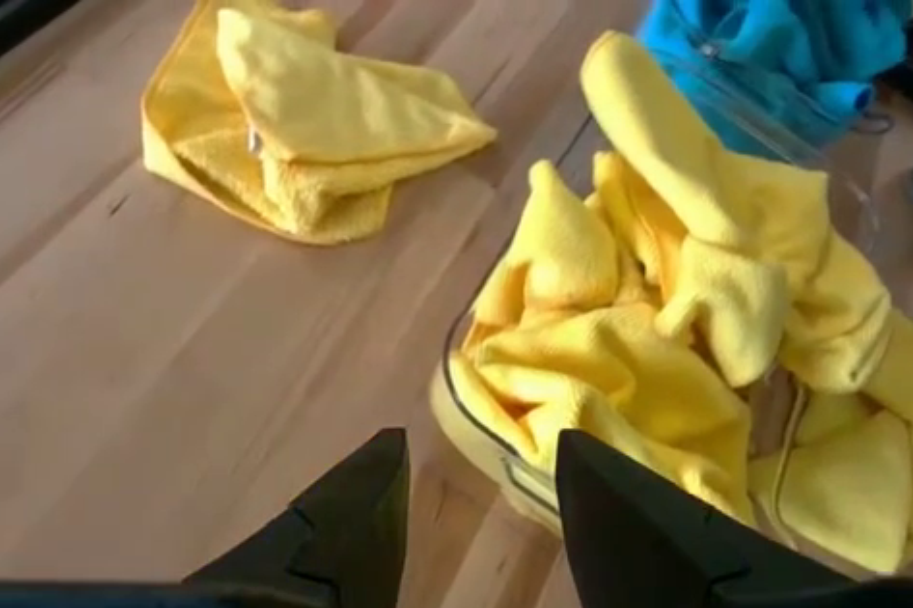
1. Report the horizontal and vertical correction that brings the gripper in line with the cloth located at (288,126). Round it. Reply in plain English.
You'd go 4 inches left and 2 inches up.
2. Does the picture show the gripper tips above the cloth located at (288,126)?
No.
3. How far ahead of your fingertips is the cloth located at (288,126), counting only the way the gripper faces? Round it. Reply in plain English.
Looks like 11 inches.
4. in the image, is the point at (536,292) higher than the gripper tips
Yes.
